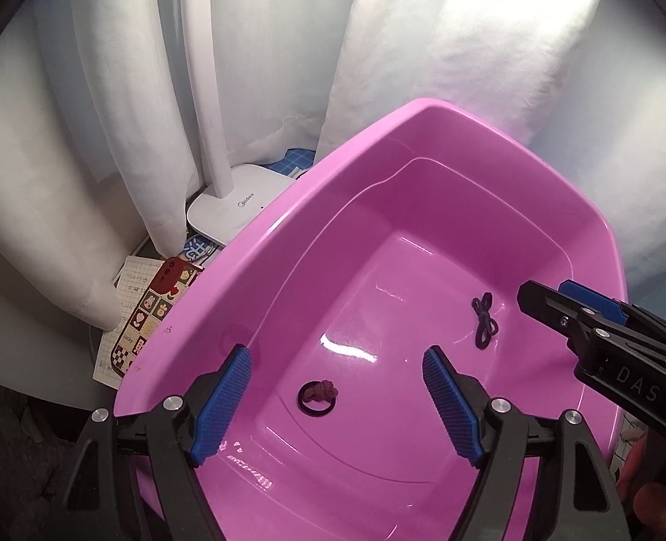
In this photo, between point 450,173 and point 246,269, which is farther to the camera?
point 450,173

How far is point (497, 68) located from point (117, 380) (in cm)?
50.9

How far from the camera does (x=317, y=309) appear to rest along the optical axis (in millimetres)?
255

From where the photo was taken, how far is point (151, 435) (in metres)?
0.055

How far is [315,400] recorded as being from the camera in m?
0.254

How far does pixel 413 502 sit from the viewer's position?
0.659ft

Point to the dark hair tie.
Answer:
[484, 320]

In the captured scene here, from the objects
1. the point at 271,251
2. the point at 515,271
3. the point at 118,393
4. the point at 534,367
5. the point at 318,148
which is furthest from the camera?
the point at 318,148

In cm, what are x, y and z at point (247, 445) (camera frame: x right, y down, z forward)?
(-8.4, 17.0, 22.2)

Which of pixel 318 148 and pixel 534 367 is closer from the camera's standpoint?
pixel 534 367

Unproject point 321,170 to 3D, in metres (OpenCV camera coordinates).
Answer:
(-0.007, -0.055, 0.147)

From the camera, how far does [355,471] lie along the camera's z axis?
0.221m

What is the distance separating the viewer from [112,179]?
0.236 metres

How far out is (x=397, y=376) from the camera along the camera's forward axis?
10.80 inches

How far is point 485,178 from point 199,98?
30.7 centimetres

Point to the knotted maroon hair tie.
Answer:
[318,393]

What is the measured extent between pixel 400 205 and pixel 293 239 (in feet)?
0.670

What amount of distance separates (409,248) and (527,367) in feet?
0.694

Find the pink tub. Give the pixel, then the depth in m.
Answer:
(256, 241), 0.120 m

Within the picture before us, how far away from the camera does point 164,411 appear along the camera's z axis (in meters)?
0.065
